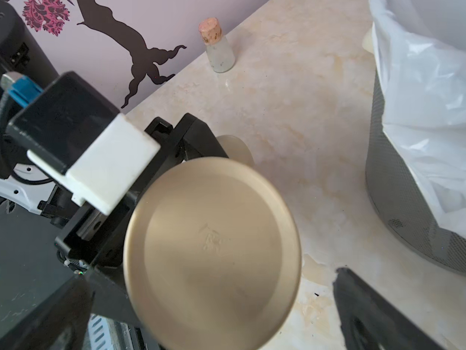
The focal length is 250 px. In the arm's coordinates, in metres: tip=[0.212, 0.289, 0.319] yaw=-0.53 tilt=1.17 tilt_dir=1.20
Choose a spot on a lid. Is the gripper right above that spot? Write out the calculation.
Lid: pixel (212, 257)
Spot straight below the gripper: (228, 295)
Error right in the picture ≈ -0.006 m
Error up in the picture ≈ 0.014 m
Picture right, in the arm's axes = (cos(yaw), sin(yaw)) = (cos(-0.53), sin(-0.53)) = (0.863, -0.506)
Picture up, in the arm's axes = (-sin(yaw), cos(yaw)) = (0.506, 0.863)
Move = error right × picture right + error up × picture up = -0.006 × (0.863, -0.506) + 0.014 × (0.506, 0.863) = (0.002, 0.015) m
Goal = tip + move = (0.212, 0.289) + (0.002, 0.015) = (0.214, 0.304) m
Length of the move = √(0.002² + 0.015²) = 0.015 m
Lined up (within 0.02 m)? 0.015 < 0.02, so yes
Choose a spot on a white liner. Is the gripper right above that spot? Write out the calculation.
White liner: pixel (444, 122)
Spot straight below the gripper: (228, 295)
Error right in the picture ≈ 0.115 m
Error up in the picture ≈ 0.069 m
Picture right, in the arm's axes = (cos(yaw), sin(yaw)) = (cos(-0.53), sin(-0.53)) = (0.863, -0.506)
Picture up, in the arm's axes = (-sin(yaw), cos(yaw)) = (0.506, 0.863)
Move = error right × picture right + error up × picture up = 0.115 × (0.863, -0.506) + 0.069 × (0.506, 0.863) = (0.134, 0.001) m
Goal = tip + move = (0.212, 0.289) + (0.134, 0.001) = (0.346, 0.290) m
Length of the move = √(0.134² + 0.001²) = 0.134 m
Lined up (within 0.02 m)? 0.134 ≥ 0.02, so no
